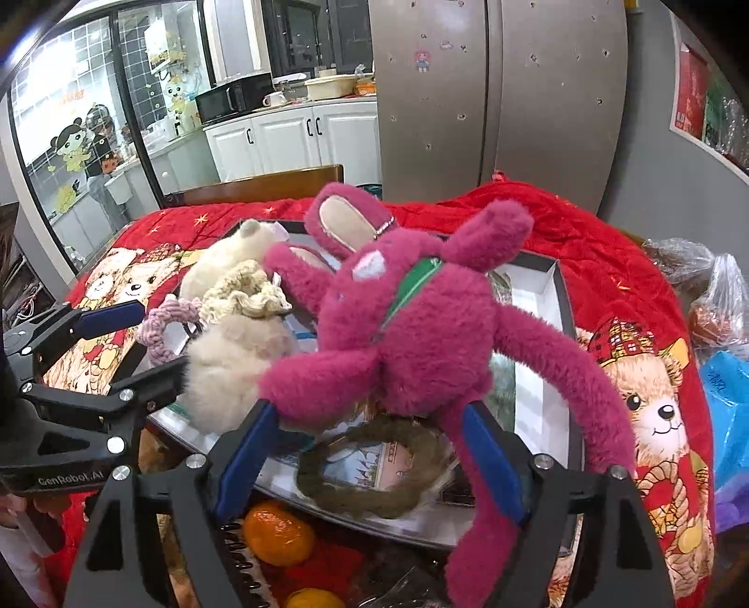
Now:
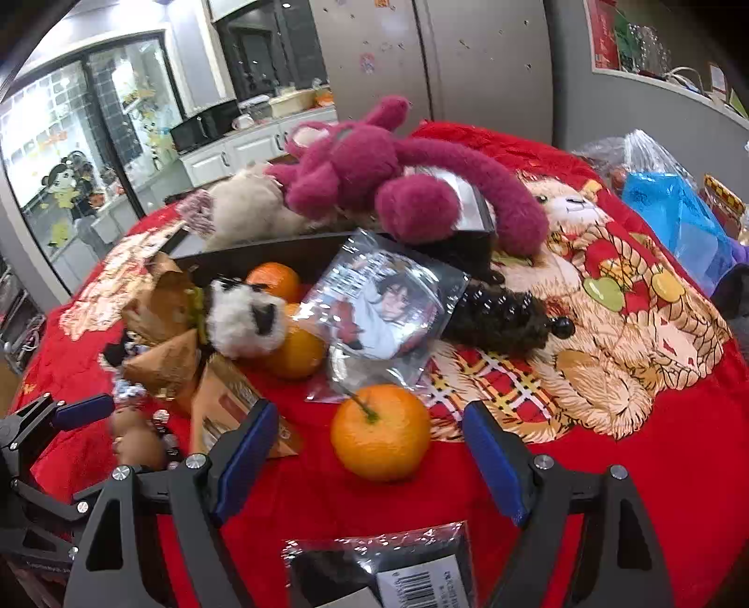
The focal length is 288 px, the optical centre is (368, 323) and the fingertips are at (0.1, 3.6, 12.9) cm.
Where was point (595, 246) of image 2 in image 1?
[657, 488]
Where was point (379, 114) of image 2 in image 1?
[478, 240]
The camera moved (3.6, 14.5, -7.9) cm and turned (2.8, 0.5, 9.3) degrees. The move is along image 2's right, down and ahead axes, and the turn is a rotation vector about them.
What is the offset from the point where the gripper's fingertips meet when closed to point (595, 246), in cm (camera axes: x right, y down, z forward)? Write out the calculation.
Same point in image 1: (657, 488)
Lens distortion: too large to triangulate
Estimated depth ≈ 16.8 cm
Right of the camera ≈ 17.8 cm
Down from the camera ≈ -6.0 cm
Offset = (right, down, depth) - fingertips = (17.8, -6.0, 16.8) - (0.1, 3.6, 12.9) = (17.7, -9.6, 3.9) cm
Between the fingers? no
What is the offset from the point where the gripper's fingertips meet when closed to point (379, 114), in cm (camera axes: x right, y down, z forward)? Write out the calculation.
Same point in image 1: (478, 240)
Lens distortion: too large to triangulate
Estimated depth ≈ 20.3 cm
Right of the camera ≈ 1.0 cm
Down from the camera ≈ -18.3 cm
Offset = (right, down, depth) - fingertips = (1.0, -18.3, 20.3) - (0.1, 3.6, 12.9) = (0.9, -21.9, 7.4) cm
Between the fingers? no
